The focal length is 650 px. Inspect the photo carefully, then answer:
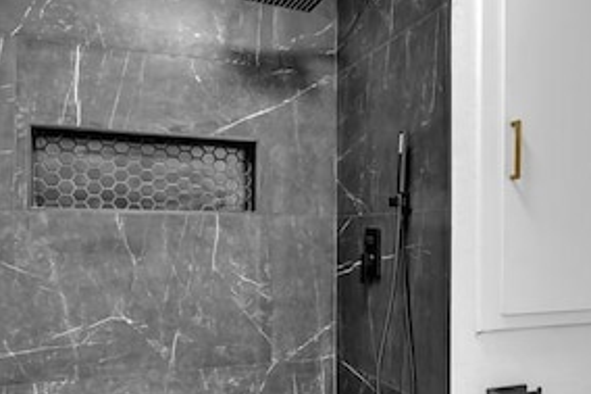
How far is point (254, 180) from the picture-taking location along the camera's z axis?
2.58m

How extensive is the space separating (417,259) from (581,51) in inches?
32.5

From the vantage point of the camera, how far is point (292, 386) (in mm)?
2547

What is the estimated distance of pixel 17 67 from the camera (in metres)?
2.35

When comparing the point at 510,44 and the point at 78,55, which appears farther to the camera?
the point at 78,55

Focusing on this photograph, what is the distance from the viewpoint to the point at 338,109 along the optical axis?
8.71 feet

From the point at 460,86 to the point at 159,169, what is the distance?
3.94 ft

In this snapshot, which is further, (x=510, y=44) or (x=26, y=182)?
(x=26, y=182)

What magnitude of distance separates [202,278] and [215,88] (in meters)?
0.70

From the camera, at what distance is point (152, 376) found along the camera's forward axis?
2401 millimetres

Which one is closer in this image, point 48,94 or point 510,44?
point 510,44

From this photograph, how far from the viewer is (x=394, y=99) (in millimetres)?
2175

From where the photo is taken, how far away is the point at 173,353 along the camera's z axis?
7.96ft

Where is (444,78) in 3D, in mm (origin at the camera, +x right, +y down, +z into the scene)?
(440, -344, 1879)

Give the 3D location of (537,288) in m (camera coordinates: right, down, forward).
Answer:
(0.73, 0.28, 1.87)

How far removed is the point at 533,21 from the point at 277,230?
1.21 metres

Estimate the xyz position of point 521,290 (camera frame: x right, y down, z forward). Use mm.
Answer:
(675, 279, 1849)

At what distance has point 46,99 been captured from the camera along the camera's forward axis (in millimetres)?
2370

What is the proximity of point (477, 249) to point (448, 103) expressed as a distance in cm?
43

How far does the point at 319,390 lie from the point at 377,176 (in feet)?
3.01

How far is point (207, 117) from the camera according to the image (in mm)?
2507
